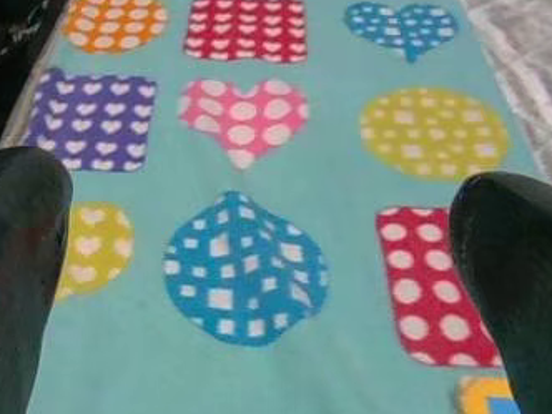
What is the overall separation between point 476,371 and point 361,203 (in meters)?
0.161

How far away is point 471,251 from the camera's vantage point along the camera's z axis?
103 millimetres

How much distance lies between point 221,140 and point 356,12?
0.279 meters

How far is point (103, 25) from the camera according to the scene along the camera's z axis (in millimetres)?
731

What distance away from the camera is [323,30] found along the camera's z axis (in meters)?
0.746

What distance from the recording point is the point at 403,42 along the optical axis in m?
0.738

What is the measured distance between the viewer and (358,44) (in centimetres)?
73.0

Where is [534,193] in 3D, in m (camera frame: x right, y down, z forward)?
(0.033, -0.002, 0.090)

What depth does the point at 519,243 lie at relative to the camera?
0.290 feet

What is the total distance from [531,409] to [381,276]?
1.382 ft

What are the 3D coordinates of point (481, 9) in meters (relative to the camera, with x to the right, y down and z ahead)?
(0.240, -0.233, 0.802)

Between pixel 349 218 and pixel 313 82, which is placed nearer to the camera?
pixel 349 218

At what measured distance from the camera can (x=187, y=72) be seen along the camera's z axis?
679 millimetres

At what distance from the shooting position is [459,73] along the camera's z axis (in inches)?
27.58

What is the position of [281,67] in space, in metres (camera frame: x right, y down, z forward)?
(0.006, -0.144, 0.692)

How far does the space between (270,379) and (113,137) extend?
0.903 feet

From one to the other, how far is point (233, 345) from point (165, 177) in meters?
0.175

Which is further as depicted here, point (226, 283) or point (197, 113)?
point (197, 113)

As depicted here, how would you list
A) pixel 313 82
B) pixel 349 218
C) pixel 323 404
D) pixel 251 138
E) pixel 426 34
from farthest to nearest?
pixel 426 34
pixel 313 82
pixel 251 138
pixel 349 218
pixel 323 404

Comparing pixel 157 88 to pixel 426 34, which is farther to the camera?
pixel 426 34

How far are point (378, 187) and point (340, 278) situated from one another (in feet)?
0.348

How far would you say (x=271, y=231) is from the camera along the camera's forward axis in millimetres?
530

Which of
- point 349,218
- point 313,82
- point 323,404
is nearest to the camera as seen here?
point 323,404
